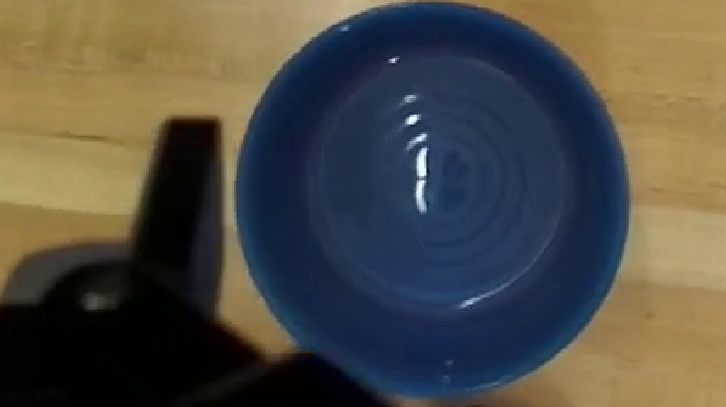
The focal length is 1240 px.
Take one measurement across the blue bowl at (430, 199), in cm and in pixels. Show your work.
Actual size ≈ 12.0 cm
Edges: (259, 99), (606, 296)
Apparent size = √((606 − 259)² + (296 − 99)²) = 399 px
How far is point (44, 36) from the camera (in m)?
0.47
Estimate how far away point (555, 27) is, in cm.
43.4
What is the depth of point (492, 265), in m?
0.42
